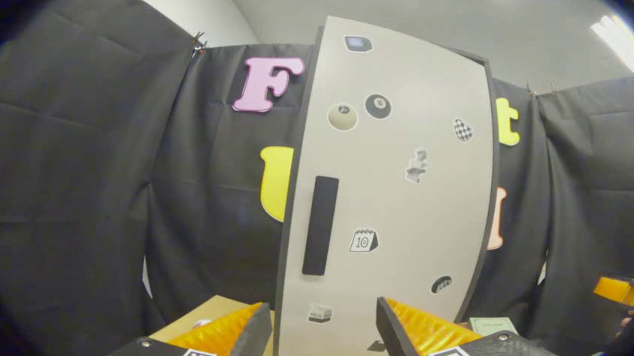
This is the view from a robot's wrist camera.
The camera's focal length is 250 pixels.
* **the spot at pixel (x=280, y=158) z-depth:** 90.3 centimetres
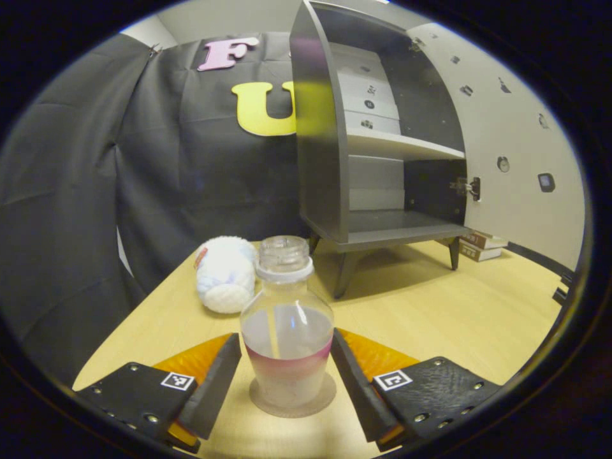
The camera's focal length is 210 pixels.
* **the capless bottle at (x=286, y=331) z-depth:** 10.2 centimetres
